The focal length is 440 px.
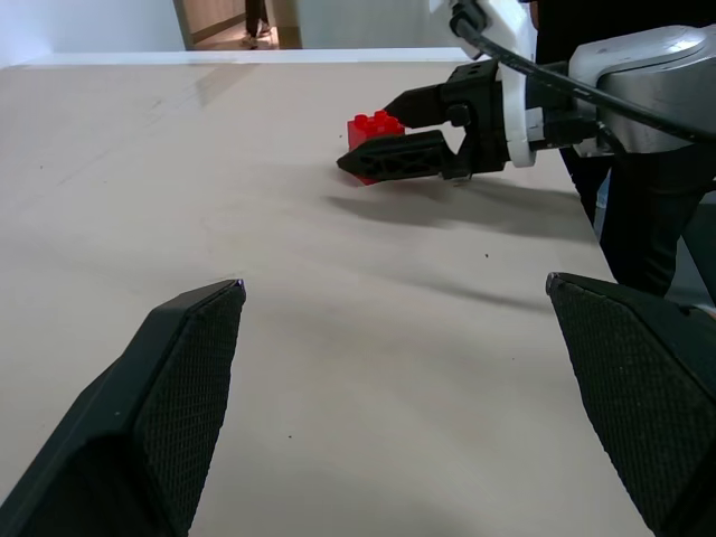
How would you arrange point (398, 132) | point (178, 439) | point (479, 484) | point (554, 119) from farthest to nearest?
point (398, 132)
point (554, 119)
point (479, 484)
point (178, 439)

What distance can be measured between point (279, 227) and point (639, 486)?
23.8cm

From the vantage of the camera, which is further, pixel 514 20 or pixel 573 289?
pixel 514 20

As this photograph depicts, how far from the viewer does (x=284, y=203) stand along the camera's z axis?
0.304 meters

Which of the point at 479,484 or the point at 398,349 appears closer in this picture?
the point at 479,484

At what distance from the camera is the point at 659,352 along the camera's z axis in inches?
2.56

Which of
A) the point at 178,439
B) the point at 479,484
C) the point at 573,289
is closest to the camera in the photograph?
the point at 178,439

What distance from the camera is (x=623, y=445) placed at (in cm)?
7.3

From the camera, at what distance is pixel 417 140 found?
27.3 centimetres

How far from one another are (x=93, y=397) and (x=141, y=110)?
1.690 feet

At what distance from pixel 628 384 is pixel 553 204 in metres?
0.241

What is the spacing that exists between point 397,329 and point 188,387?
0.465 ft

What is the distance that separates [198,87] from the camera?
0.546 meters

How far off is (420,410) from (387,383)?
0.69 inches

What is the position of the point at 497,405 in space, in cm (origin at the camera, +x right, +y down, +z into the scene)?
(5.4, 5.2, 16.9)

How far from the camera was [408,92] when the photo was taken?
0.980 ft

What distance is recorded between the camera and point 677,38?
21.9 centimetres

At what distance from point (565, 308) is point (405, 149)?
0.201m

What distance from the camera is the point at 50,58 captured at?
756mm

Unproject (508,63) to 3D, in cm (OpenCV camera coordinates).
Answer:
(6.7, -9.3, 19.6)

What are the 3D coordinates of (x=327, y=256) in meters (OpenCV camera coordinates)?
(-0.017, -0.007, 0.252)

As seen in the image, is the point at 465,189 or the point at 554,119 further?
the point at 465,189

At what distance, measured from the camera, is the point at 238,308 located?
0.100 m
